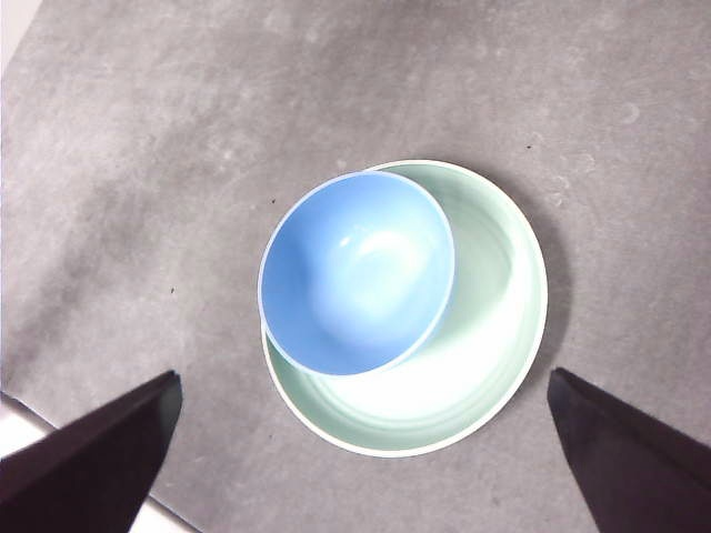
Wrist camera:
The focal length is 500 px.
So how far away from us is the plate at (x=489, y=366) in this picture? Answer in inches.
It's roughly 12.3 inches from the lens.
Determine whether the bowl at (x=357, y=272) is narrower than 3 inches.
no
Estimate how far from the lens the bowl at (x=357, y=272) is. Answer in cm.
That's 37.3 centimetres.
